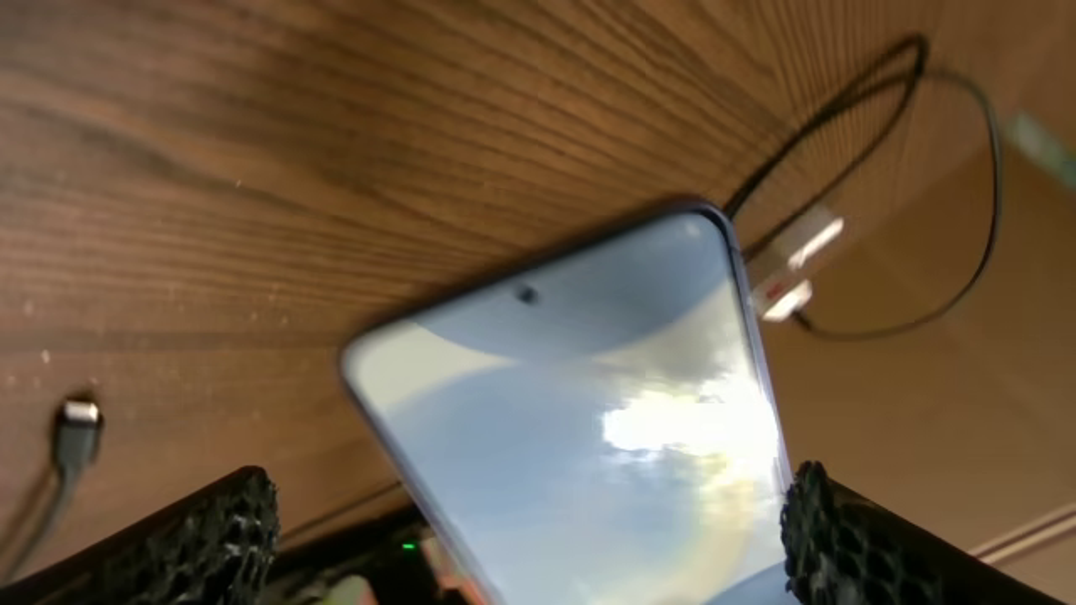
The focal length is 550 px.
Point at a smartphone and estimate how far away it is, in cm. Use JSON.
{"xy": [587, 419], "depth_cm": 11.0}
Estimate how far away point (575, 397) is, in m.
0.107
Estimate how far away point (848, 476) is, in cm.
83.0
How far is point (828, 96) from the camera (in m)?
0.307
